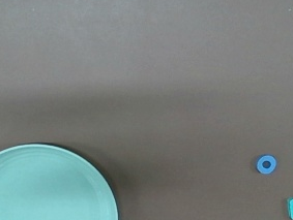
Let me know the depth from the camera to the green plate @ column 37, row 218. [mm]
498 mm
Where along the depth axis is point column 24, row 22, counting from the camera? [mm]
468 mm
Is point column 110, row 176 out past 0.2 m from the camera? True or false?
true
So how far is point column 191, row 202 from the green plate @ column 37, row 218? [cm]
20.0 cm
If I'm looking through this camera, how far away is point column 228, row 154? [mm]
524 mm
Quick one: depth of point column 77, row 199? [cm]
49.9 cm
